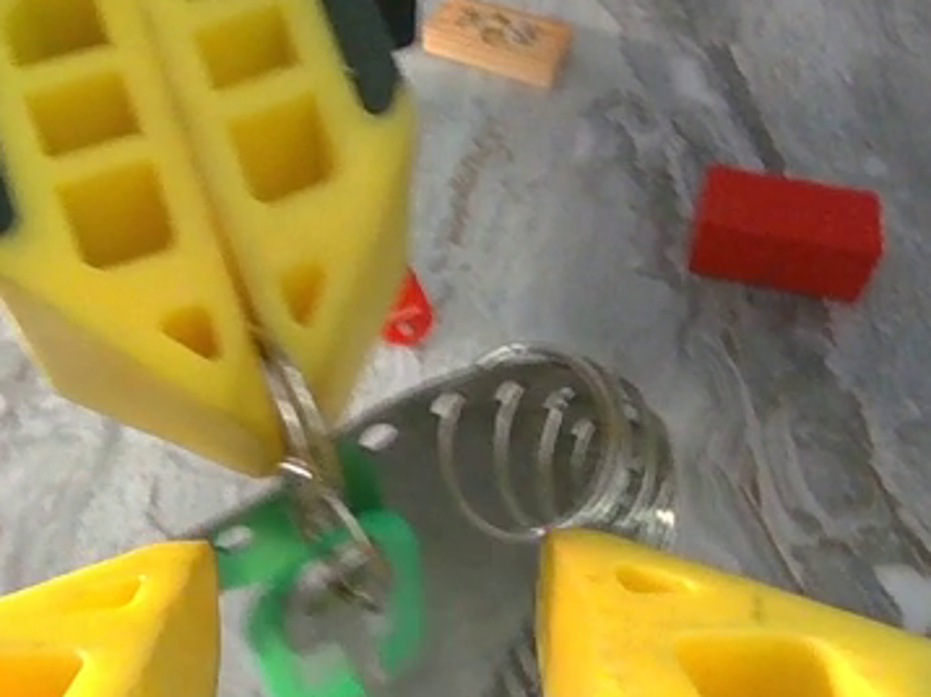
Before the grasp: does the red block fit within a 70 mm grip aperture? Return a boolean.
true
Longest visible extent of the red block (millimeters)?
about 62 mm
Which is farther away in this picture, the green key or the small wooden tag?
the small wooden tag
